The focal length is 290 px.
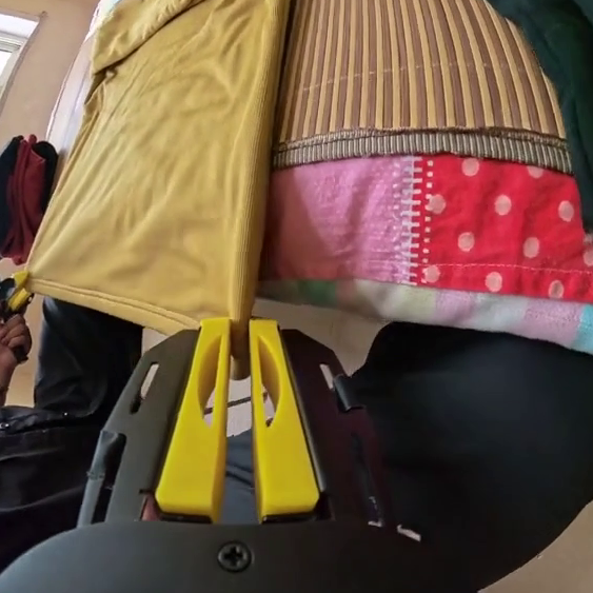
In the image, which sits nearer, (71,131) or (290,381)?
(290,381)

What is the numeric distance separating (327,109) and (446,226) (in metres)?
0.095

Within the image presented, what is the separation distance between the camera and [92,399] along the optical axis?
0.387 metres

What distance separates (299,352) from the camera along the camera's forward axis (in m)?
0.101

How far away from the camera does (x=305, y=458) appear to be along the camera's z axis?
66 mm

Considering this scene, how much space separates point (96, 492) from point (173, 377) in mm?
41

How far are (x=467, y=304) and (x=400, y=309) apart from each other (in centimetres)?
3.4

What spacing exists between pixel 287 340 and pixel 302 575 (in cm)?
7.7

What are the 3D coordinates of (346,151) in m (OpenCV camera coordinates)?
(0.029, -0.078, 0.151)

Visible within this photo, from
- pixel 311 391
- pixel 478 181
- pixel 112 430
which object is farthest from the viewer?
pixel 478 181

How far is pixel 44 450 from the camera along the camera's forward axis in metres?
0.240

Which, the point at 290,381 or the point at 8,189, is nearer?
the point at 290,381

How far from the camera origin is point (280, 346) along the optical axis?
0.339ft

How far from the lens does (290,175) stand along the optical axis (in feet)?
0.557

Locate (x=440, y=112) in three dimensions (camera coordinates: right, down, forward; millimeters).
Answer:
(74, -90, 124)

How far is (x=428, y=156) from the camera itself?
13.0 cm

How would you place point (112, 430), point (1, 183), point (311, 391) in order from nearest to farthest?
point (112, 430), point (311, 391), point (1, 183)

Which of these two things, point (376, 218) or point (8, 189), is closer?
point (376, 218)

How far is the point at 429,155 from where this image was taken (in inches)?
5.12

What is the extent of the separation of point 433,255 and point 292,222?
79mm

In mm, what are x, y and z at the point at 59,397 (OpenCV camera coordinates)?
(-404, 170, 376)

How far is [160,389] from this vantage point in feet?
0.253
